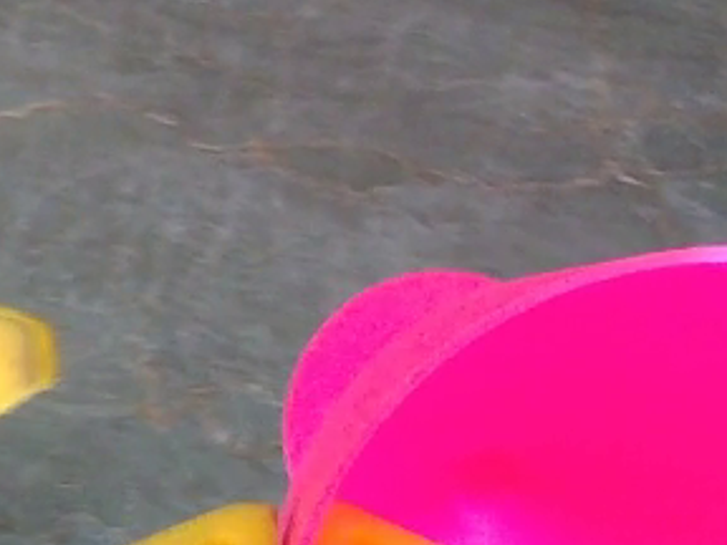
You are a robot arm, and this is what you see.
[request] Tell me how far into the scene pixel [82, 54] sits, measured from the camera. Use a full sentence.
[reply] Seen from the camera, pixel [82, 54] lies at a depth of 38.6 cm.
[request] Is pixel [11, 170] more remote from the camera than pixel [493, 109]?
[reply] yes
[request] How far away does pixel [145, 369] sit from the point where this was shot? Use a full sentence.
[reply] By my estimate, pixel [145, 369] is 35.9 cm from the camera.
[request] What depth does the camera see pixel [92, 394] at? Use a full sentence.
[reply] By my estimate, pixel [92, 394] is 36.4 cm from the camera.
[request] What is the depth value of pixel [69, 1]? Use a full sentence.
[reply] From the lens, pixel [69, 1] is about 39.2 cm away.
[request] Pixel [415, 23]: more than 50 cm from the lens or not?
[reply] no
